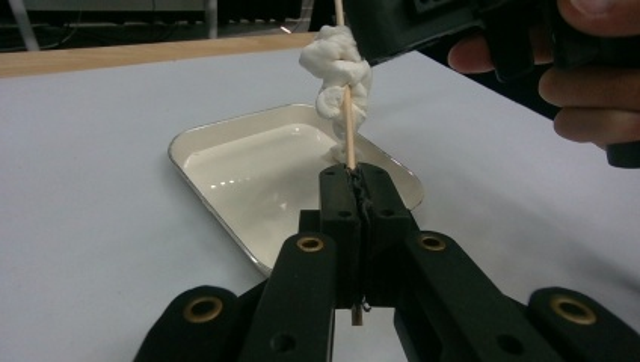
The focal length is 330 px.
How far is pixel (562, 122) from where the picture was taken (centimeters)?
15.9 cm

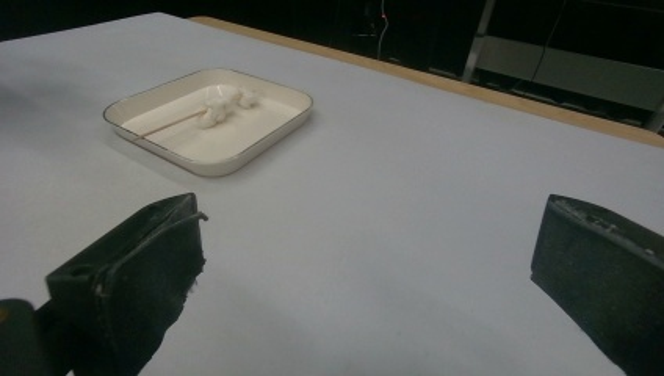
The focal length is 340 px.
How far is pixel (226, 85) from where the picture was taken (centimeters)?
38.8 cm

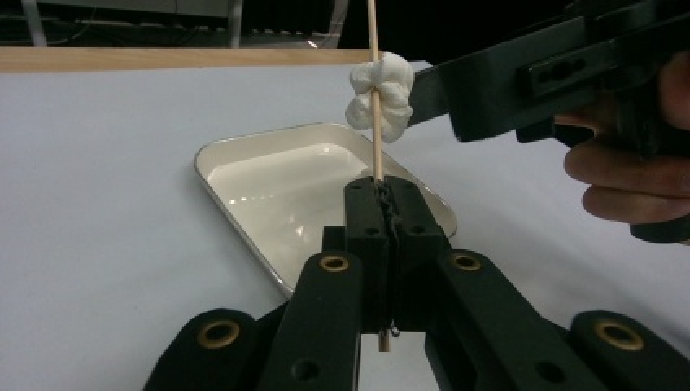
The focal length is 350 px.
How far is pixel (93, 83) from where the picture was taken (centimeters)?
29.7 cm

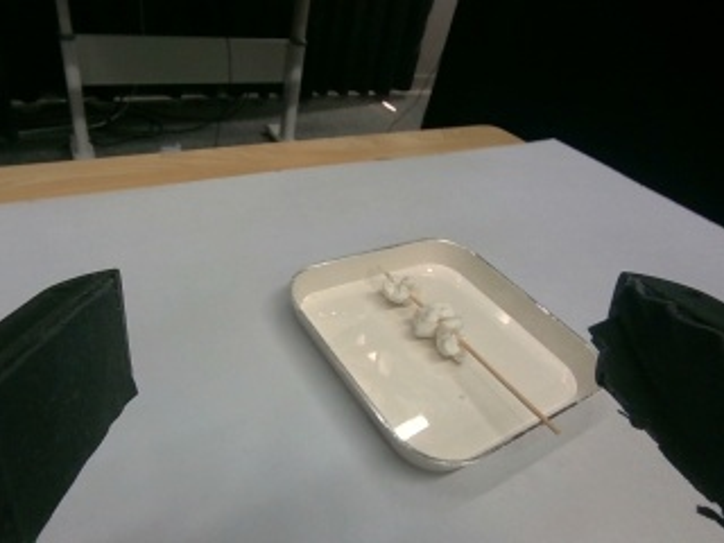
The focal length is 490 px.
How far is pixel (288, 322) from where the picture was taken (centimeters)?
29.3 cm

